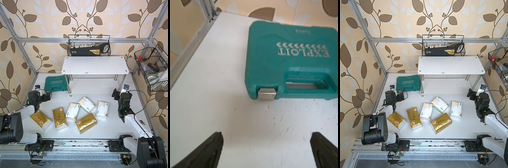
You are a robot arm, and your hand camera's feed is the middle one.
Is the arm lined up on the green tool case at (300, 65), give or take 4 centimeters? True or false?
false

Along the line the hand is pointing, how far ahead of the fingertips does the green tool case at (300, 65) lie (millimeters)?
118 millimeters

